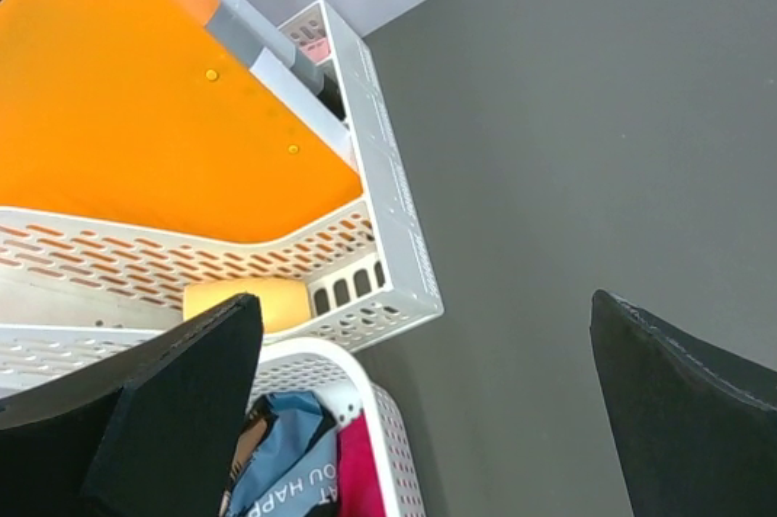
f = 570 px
Prompt: How far are you from the orange folder at (98,105)? Measure from the fingertips.
Response: 350mm

